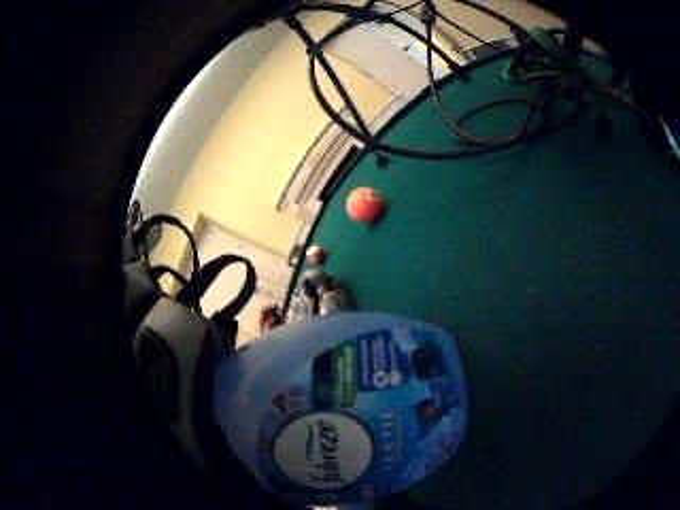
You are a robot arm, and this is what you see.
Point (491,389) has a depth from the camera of 70 mm.
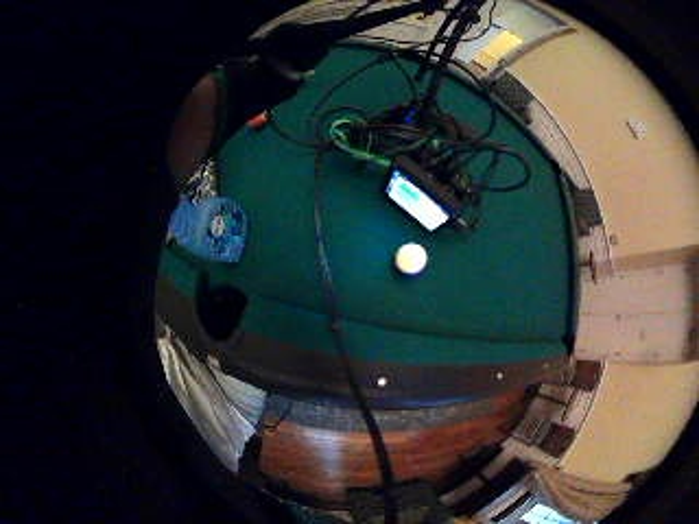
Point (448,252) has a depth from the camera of 338 mm.
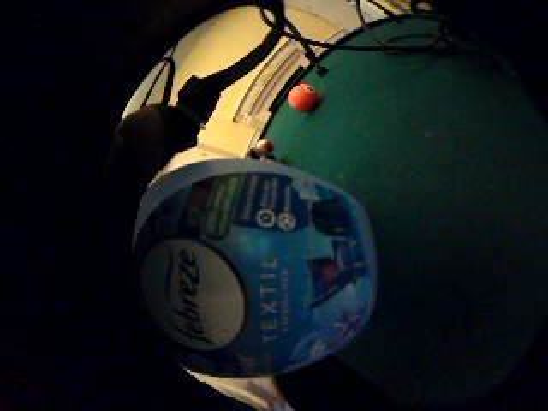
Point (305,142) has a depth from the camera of 223 mm.
